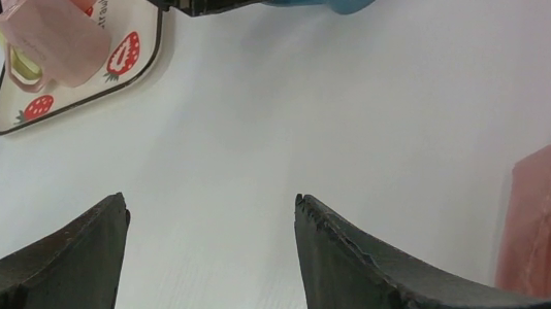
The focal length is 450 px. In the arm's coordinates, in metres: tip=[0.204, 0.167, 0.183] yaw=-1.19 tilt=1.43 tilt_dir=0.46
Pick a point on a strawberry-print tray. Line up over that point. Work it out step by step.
Strawberry-print tray: at (126, 13)
Going straight down, the gripper lands at: (344, 300)
Offset right in the picture ~ -0.212 m
Offset up in the picture ~ 0.358 m
Picture right, in the arm's axes = (cos(yaw), sin(yaw)) = (cos(-1.19), sin(-1.19)) = (0.372, -0.928)
Picture up, in the arm's axes = (-sin(yaw), cos(yaw)) = (0.928, 0.372)
Move = offset right * picture right + offset up * picture up = -0.212 * (0.372, -0.928) + 0.358 * (0.928, 0.372) = (0.253, 0.330) m
New position = tip + move = (0.204, 0.167) + (0.253, 0.330) = (0.457, 0.497) m
Distance to move = sqrt(0.253**2 + 0.330**2) = 0.416 m
Already lined up (within 0.02 m)? 0.416 >= 0.02, so no
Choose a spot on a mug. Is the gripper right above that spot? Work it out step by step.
Mug: at (53, 36)
Going straight down, the gripper lands at: (344, 300)
Offset right in the picture ~ -0.248 m
Offset up in the picture ~ 0.281 m
Picture right, in the arm's axes = (cos(yaw), sin(yaw)) = (cos(-1.19), sin(-1.19)) = (0.372, -0.928)
Picture up, in the arm's axes = (-sin(yaw), cos(yaw)) = (0.928, 0.372)
Move = offset right * picture right + offset up * picture up = -0.248 * (0.372, -0.928) + 0.281 * (0.928, 0.372) = (0.169, 0.335) m
New position = tip + move = (0.204, 0.167) + (0.169, 0.335) = (0.373, 0.502) m
Distance to move = sqrt(0.169**2 + 0.335**2) = 0.375 m
Lined up (within 0.02 m)? 0.375 >= 0.02, so no
